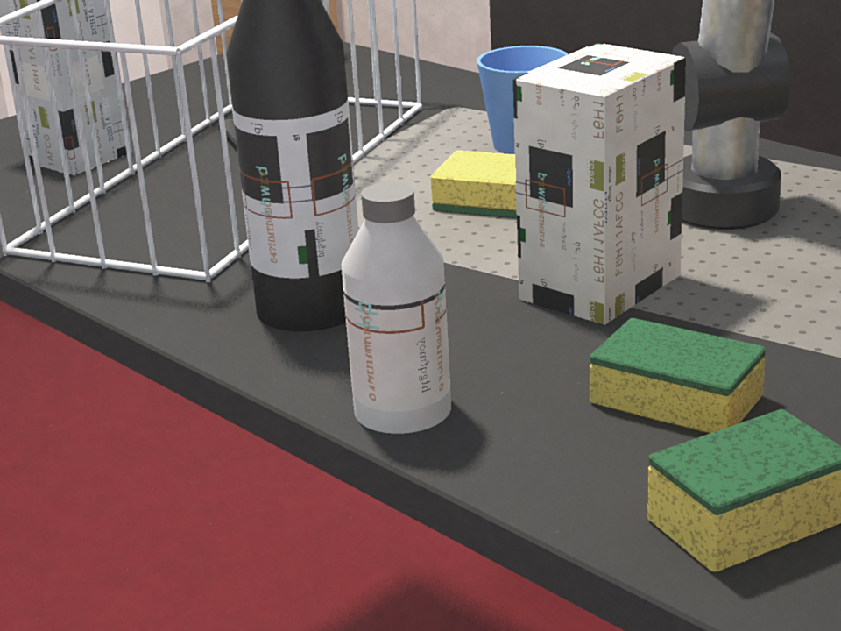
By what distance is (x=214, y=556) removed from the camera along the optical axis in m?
2.364

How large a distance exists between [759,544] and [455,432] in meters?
0.203

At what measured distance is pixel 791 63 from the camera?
1621 millimetres

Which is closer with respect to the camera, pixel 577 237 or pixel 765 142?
pixel 577 237

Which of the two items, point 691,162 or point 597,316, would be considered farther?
point 691,162

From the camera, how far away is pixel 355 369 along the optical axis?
854 mm

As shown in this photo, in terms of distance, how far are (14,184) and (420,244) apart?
0.583m

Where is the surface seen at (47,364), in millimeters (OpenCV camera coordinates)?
(-774, 101, 3012)

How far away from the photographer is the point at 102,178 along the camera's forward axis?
1.239 meters

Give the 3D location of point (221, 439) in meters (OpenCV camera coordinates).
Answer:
(-0.370, 0.230, 2.697)

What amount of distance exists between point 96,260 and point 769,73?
51.9 centimetres

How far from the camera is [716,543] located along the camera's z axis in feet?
2.326

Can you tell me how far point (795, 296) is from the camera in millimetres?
989

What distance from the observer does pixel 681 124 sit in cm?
97.6

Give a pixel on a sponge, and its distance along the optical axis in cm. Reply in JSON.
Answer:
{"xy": [745, 489], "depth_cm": 71.1}

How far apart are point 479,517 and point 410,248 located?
0.156 metres

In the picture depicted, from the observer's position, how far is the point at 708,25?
1.047 metres

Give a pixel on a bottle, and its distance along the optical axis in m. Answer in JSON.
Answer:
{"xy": [396, 316], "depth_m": 0.822}

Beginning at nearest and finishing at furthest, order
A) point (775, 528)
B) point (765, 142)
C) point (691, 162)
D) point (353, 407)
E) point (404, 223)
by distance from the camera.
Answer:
point (775, 528) → point (404, 223) → point (353, 407) → point (691, 162) → point (765, 142)
